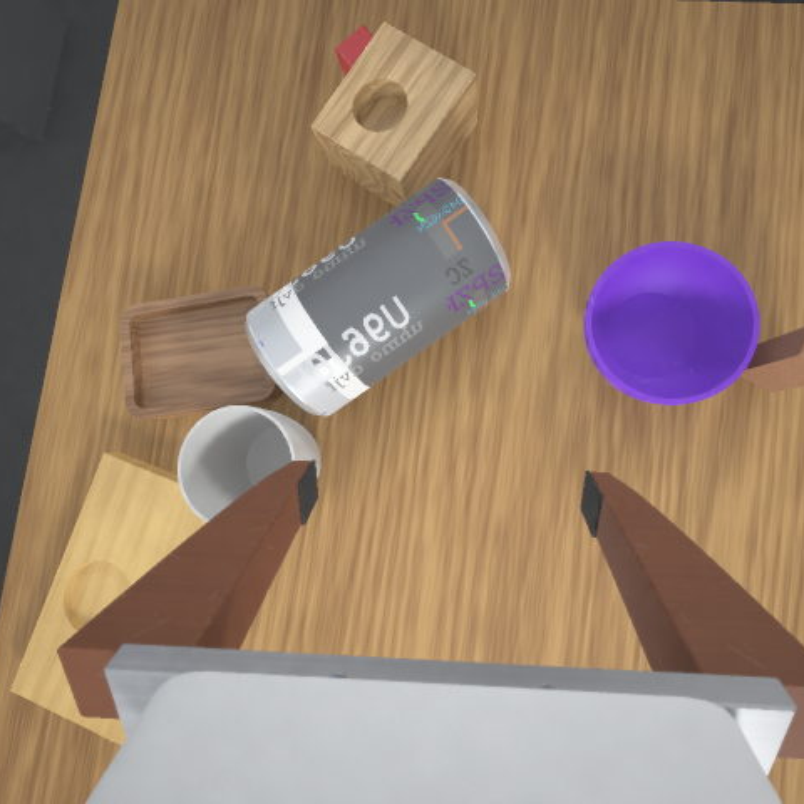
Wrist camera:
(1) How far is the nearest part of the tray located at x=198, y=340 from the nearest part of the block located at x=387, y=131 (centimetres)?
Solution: 8.6
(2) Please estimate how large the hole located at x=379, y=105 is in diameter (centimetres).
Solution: 3.0
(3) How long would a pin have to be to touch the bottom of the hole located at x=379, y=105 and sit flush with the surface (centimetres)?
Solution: 1.5
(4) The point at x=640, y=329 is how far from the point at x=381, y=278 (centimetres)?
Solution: 14.5
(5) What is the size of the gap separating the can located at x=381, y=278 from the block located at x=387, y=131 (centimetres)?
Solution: 1.2
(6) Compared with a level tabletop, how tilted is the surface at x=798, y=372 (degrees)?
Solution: 90
